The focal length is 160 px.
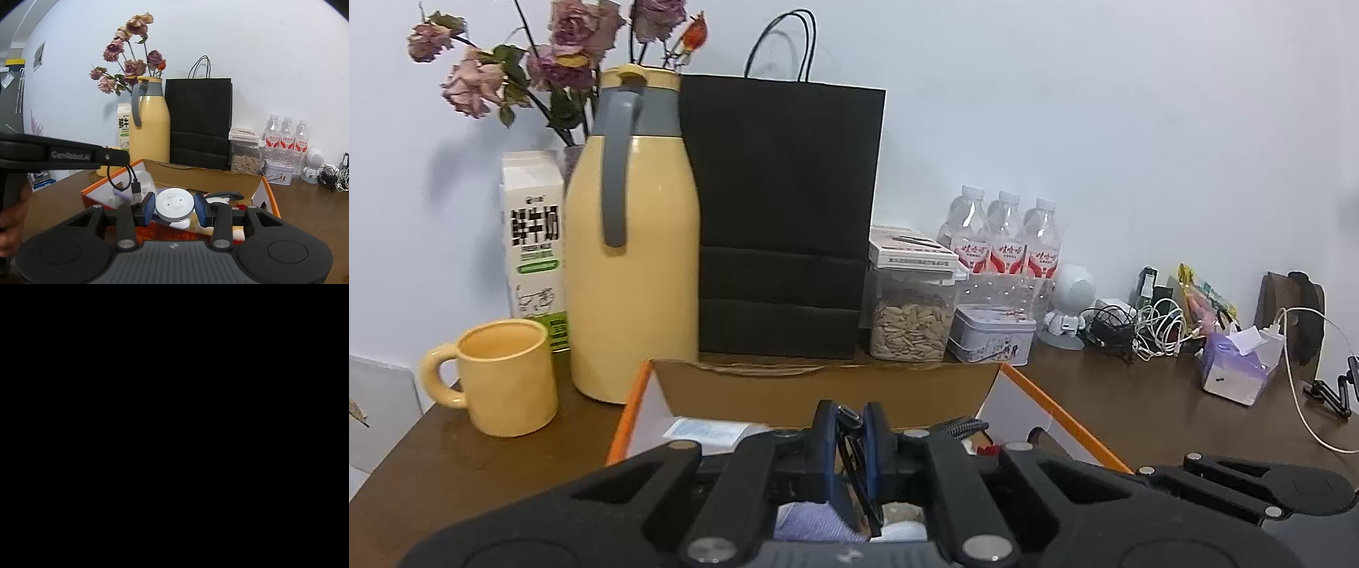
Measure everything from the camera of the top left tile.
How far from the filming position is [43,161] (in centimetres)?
7.0

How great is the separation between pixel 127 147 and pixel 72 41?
1.127m

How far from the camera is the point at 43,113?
1.230 metres

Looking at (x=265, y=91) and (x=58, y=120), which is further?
(x=58, y=120)

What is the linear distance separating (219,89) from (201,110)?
3.98 inches

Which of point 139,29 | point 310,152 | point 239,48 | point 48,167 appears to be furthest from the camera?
point 239,48

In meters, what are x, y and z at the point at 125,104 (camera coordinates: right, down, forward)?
(-0.203, -0.217, 0.615)

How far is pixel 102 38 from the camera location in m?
0.739

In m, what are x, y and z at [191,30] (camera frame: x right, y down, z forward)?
(0.074, -0.563, 0.553)

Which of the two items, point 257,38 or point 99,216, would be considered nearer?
point 99,216

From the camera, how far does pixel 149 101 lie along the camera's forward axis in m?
0.467

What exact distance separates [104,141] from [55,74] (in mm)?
921

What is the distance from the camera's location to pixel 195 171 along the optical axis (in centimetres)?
40.3

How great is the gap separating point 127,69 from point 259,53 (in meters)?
0.510

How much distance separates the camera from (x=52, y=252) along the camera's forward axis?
0.040 meters

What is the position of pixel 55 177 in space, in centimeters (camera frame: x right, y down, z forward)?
(-126.7, 20.5, 136.3)

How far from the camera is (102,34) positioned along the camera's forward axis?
732 mm

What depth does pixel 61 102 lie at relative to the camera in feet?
3.411

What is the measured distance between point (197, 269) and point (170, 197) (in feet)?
0.310

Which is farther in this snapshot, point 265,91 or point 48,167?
point 265,91

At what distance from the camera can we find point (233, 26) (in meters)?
0.479

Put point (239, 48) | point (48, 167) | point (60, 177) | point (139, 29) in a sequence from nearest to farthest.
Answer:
point (48, 167)
point (139, 29)
point (239, 48)
point (60, 177)

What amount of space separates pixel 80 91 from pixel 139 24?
79.1 cm
